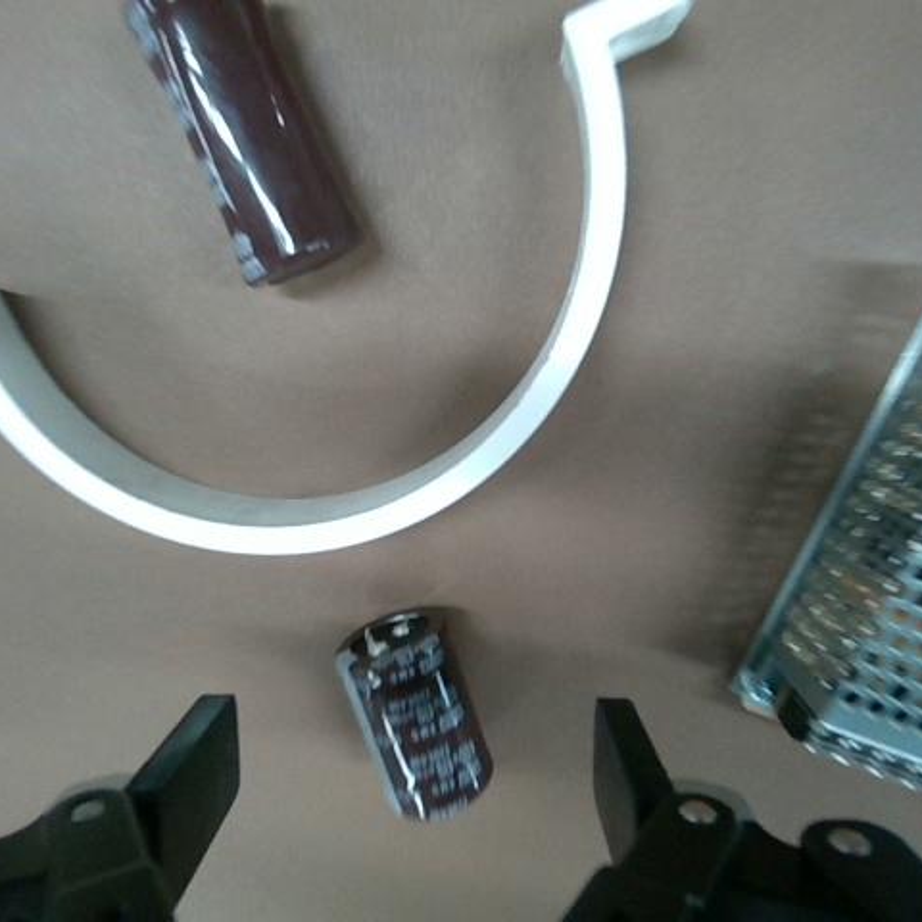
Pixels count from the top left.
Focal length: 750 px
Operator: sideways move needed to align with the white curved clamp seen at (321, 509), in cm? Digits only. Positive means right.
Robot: -2.5
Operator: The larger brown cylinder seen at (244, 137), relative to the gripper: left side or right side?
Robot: left
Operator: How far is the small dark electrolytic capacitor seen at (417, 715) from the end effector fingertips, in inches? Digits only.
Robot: 0.9
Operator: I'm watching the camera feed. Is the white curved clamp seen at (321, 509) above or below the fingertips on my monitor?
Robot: above
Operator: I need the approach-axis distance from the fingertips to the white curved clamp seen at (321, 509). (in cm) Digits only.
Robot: 2.8
